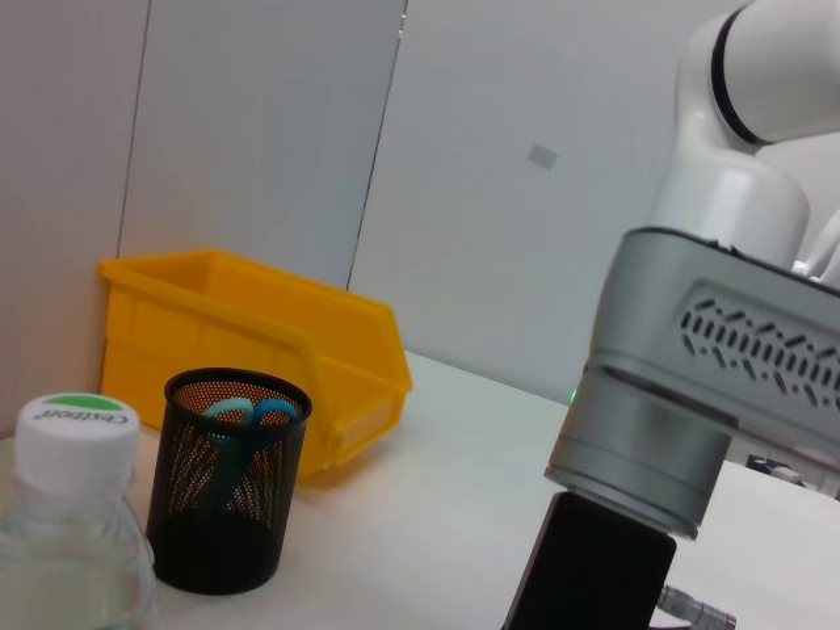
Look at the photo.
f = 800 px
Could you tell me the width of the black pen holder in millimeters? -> About 76 mm.
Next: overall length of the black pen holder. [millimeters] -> About 130 mm.
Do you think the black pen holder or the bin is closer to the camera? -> The black pen holder.
